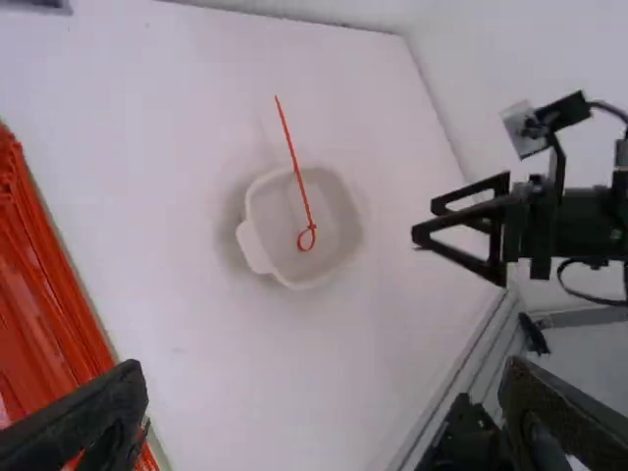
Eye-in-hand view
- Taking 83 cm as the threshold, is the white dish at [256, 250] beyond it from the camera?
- No
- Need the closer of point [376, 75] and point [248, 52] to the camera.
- Closer: point [248, 52]
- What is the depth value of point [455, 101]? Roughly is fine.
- 92 cm from the camera.
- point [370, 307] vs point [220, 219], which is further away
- Point [370, 307].
